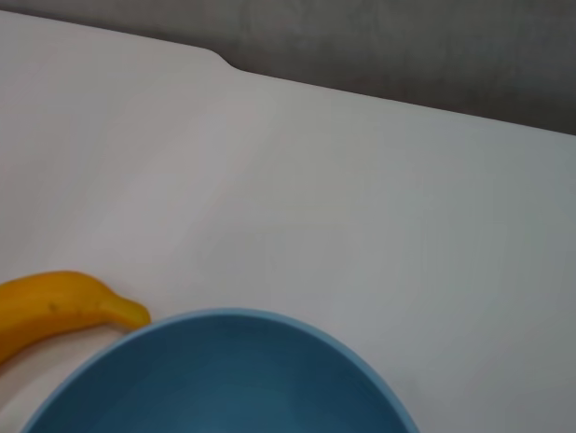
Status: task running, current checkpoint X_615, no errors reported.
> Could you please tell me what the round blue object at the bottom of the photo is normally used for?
It is normally used for holding or serving food.
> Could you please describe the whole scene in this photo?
A blue bowl and a yellow banana rest on a plain white surface, both partly cut off by the edges of the photo. Most of the surface is empty, and a grey area lies beyond its far edge.
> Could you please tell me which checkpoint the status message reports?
X_615
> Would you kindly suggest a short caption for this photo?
Banana beside a blue bowl
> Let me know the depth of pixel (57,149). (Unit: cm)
Roughly 50.3 cm
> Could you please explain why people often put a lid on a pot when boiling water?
A lid traps heat and steam, so the water boils sooner.
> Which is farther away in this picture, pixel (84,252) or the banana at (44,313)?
Pixel (84,252)
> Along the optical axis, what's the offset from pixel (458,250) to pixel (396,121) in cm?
Roughly 11.2 cm
